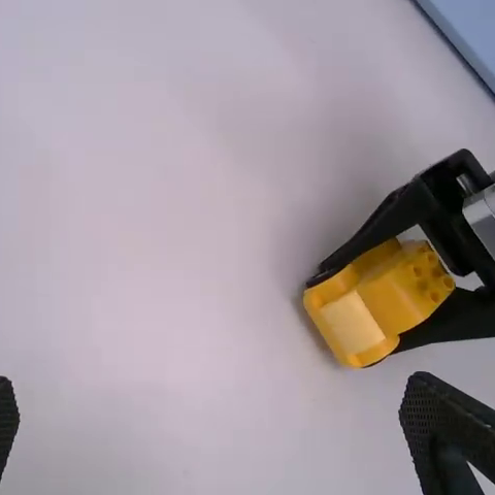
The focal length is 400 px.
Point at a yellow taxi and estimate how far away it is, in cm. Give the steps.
Pixel: (381, 297)
Opposite edges: (324, 337), (441, 263)
Size in the image = sqrt((441 - 324)**2 + (337 - 263)**2) = 138 px
Actual size ~ 7.8 cm
Distance from the camera = focal length * actual size / size in the image = 400 * 7.8 / 138 = 22.6 cm
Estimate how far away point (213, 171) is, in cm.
26.4
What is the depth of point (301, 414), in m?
0.236
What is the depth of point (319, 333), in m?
0.258
